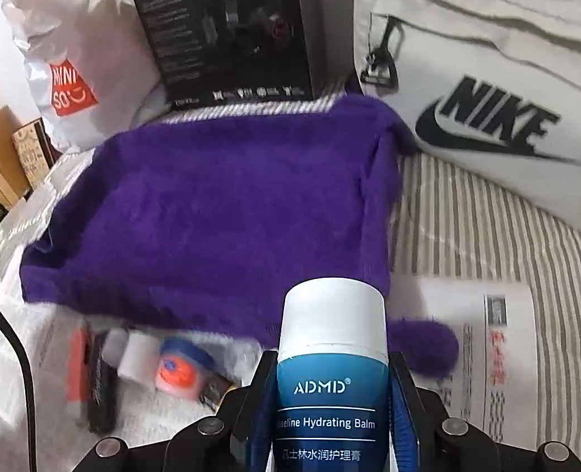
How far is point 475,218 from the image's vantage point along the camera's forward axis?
0.818ft

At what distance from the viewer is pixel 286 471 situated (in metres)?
0.077

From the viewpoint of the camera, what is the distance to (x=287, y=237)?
0.263m

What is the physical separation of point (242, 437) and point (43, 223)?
45.7 centimetres

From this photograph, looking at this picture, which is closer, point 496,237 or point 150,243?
point 496,237

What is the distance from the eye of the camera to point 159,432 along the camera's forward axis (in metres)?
0.187

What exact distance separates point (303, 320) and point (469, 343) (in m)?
0.138

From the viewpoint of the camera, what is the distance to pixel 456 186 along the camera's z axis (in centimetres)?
27.6

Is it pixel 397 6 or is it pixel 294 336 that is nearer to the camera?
pixel 294 336

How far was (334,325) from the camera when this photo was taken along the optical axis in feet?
0.308

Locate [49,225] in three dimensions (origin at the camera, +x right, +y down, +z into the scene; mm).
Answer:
(-258, -19, 303)

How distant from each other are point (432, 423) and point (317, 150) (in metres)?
0.281

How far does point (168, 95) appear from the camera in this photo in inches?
17.64

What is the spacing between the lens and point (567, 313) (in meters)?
0.179

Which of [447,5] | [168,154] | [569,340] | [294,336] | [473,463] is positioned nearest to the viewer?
[473,463]

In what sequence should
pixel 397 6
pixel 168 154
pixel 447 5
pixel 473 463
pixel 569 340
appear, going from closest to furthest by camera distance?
pixel 473 463
pixel 569 340
pixel 447 5
pixel 397 6
pixel 168 154

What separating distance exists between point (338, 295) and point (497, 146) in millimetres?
217

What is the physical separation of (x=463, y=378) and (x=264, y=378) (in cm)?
14.0

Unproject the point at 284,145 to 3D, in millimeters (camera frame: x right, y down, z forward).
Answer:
(-7, -89, 330)

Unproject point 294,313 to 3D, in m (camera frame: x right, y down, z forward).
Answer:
(0.001, 0.024, 0.104)

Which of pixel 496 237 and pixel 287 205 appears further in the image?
pixel 287 205

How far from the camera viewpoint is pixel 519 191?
0.800ft

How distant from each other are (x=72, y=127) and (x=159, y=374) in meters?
0.413
